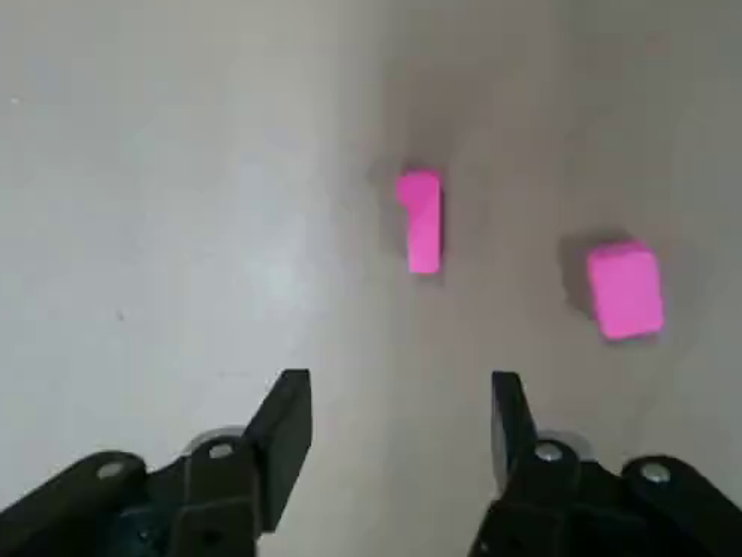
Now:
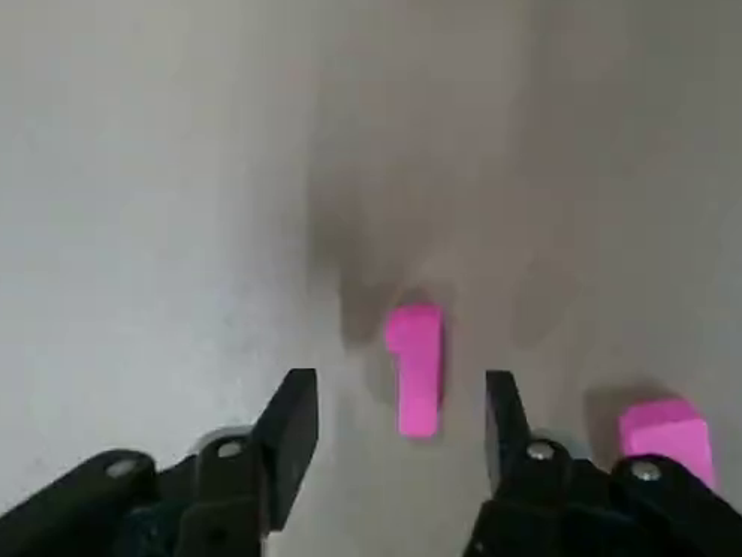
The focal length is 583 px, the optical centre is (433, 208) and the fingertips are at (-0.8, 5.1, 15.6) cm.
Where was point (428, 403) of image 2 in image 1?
[432, 246]
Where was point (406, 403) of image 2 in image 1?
[413, 245]
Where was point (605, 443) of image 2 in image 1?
[576, 282]
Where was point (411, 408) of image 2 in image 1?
[418, 249]
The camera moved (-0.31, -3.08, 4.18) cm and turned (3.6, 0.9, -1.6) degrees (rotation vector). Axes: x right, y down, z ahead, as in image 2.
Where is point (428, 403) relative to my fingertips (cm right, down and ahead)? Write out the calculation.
In image 1: (432, 246)
Lens distortion: small
With the camera's turn undone = (432, 246) rotated by (-3.6, -0.9, 1.6) degrees = (421, 283)
Parallax in y = 283 - 403 = -120 px
Pixels from centre = 283 - 208 = 75 px
Depth = (focal length · move down - pixels from centre · move ahead) / parallax = (583 · (-3.08) - 75 · 4.18) / (-120) = (-1795.64 - 313.5) / (-120) = -2109.14 / (-120) = 17.6 cm
Right of the camera = (x - centre x) · depth / focal length = (428 - 433) · 17.6 / 583 = -0.2 cm
Down from the camera = (y - centre y) · depth / focal length = (403 - 208) · 17.6 / 583 = 5.9 cm
From the fingertips = (right, down, depth) - fingertips = (-0.2, 5.9, 17.6) - (-0.8, 5.1, 15.6) = (0.6, 0.8, 2.0) cm
Would the fingertips close on that exact spot? no
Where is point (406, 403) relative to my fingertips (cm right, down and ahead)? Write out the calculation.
In image 1: (413, 245)
Lens distortion: small
With the camera's turn undone = (413, 245) rotated by (-3.6, -0.9, 1.6) degrees = (402, 281)
Parallax in y = 281 - 403 = -122 px
Pixels from centre = 281 - 208 = 73 px
Depth = (focal length · move down - pixels from centre · move ahead) / parallax = (583 · (-3.08) - 73 · 4.18) / (-122) = (-1795.64 - 305.14) / (-122) = -2100.78 / (-122) = 17.2 cm
Right of the camera = (x - centre x) · depth / focal length = (406 - 433) · 17.2 / 583 = -0.8 cm
Down from the camera = (y - centre y) · depth / focal length = (403 - 208) · 17.2 / 583 = 5.8 cm
From the fingertips = (right, down, depth) - fingertips = (-0.8, 5.8, 17.2) - (-0.8, 5.1, 15.6) = (0.0, 0.7, 1.6) cm
Would the fingertips close on that exact spot? maybe
